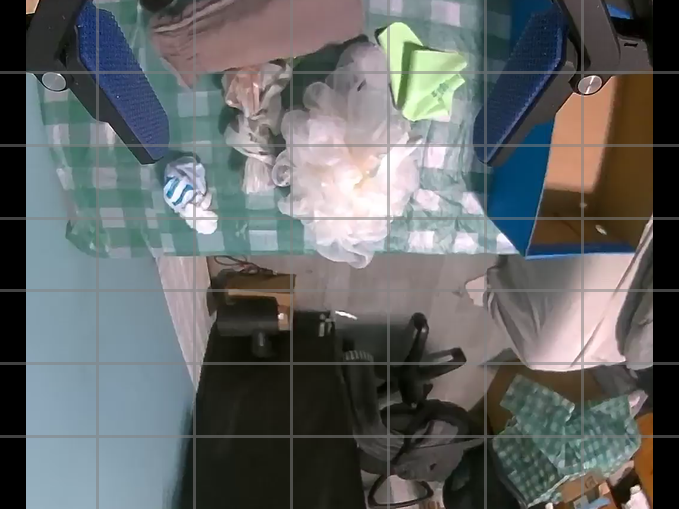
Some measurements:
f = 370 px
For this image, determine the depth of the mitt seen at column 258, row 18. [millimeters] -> 277
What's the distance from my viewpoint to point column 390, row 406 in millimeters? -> 1219
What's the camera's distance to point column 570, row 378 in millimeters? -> 1626
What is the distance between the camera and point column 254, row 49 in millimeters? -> 298
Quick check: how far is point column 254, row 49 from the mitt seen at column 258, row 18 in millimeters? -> 32
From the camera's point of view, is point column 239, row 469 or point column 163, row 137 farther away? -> point column 239, row 469
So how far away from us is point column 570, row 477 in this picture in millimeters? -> 1200
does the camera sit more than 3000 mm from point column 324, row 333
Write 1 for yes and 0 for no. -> 0
